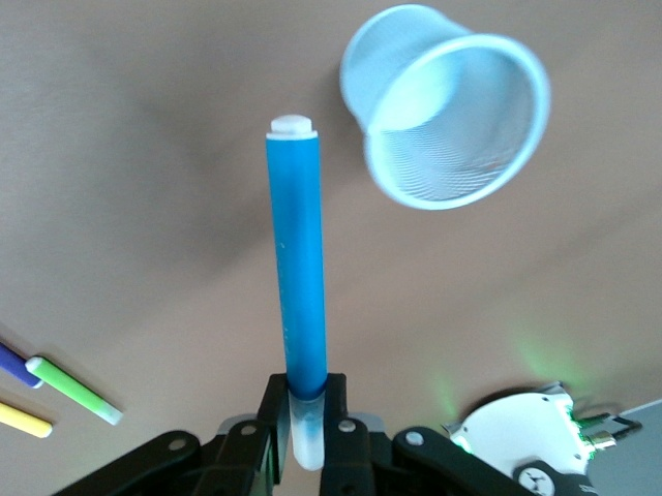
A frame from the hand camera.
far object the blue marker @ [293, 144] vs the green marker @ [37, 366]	green marker
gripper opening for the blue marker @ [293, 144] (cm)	1.4
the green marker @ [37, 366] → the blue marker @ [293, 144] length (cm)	42.4
